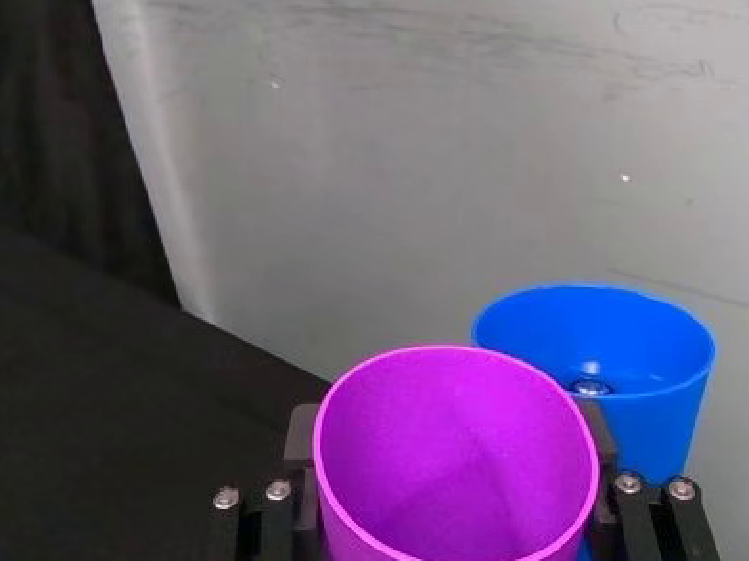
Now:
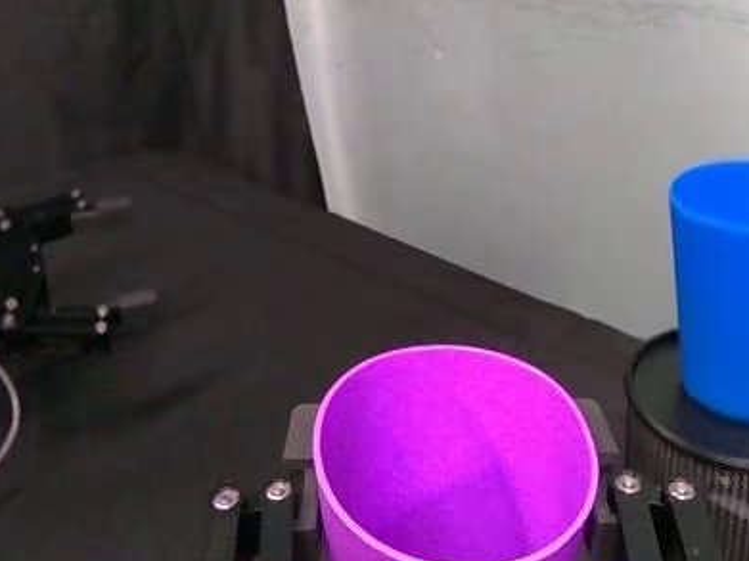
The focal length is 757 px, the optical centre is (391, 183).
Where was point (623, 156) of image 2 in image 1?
[474, 197]
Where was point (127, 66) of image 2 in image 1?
out of view
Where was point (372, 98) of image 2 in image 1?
[208, 131]
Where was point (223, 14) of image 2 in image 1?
[24, 42]
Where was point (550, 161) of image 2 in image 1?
[399, 202]
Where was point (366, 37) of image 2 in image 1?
[196, 64]
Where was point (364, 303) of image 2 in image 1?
[159, 420]
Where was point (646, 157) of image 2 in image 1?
[498, 199]
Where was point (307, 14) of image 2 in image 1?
[130, 38]
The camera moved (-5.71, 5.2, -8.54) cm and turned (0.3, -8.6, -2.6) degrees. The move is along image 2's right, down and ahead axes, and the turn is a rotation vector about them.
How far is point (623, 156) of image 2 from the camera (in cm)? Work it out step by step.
Match in image 1: (474, 197)
Lens distortion: small
With the camera's turn undone = (474, 197) rotated by (-0.3, 8.6, 2.6) degrees = (591, 208)
Shift in y = 208 - 156 = 52 px
Pixels from centre = 208 - 183 = 25 px
Depth = (focal length · move down - pixels from centre · move ahead) / shift = (757 · 5.2 - 25 · (-8.54)) / 52 = (3936.4 - (-213.5)) / 52 = 4149.9 / 52 = 79.8 cm
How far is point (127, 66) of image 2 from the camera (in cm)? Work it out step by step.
Match in image 1: out of view, so can't triangulate
Estimated depth ≈ 91.6 cm
